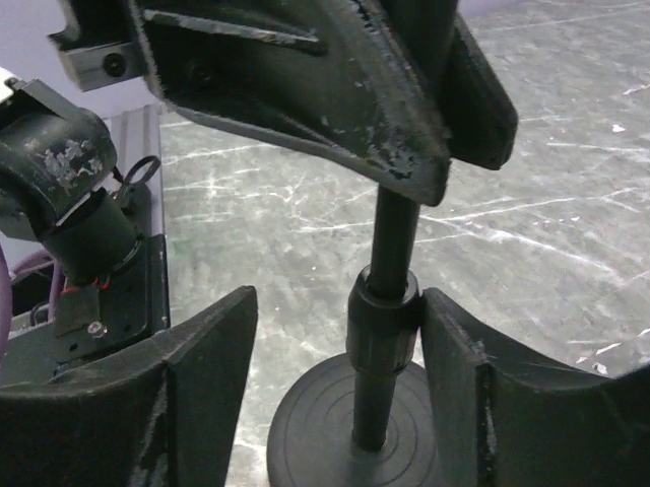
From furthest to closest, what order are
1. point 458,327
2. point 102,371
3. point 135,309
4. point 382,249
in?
point 135,309
point 382,249
point 458,327
point 102,371

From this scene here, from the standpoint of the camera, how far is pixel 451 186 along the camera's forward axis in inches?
15.25

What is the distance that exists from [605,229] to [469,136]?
0.984ft

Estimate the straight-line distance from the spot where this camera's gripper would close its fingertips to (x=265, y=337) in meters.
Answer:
0.183

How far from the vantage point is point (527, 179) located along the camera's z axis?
374mm

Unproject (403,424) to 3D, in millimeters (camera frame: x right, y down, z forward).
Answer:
(43, 98, 236)

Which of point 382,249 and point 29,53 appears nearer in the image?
point 382,249

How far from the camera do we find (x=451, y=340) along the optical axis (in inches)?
3.82

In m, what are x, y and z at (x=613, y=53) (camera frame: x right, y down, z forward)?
(0.339, -0.224, 0.488)

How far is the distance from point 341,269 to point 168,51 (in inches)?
9.93

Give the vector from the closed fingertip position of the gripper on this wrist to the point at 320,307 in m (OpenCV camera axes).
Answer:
(-0.008, 0.030, 0.178)

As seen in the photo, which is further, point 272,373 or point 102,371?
point 272,373

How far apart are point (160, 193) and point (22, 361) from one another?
0.198 m

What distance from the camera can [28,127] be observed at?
30.1 centimetres

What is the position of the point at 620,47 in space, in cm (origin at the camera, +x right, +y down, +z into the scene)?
(35.2, -23.4, 49.5)

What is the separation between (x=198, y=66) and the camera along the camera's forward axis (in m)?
0.115

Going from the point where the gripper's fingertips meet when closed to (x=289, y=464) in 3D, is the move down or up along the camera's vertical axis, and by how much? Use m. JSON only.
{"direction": "down", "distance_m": 0.099}

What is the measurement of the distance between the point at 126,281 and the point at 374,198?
22.2 centimetres

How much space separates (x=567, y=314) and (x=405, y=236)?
0.701 feet

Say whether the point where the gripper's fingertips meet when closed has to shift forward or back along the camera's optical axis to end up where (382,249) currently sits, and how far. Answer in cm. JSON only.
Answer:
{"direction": "back", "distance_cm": 2.2}

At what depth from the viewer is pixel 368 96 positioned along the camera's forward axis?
0.087 meters

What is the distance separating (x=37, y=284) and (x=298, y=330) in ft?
0.831

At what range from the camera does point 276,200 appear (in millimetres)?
424

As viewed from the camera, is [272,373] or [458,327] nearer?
[458,327]

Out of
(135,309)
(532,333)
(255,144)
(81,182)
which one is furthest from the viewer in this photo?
(255,144)

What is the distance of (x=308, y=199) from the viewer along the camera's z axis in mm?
416

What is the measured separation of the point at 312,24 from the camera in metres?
0.089
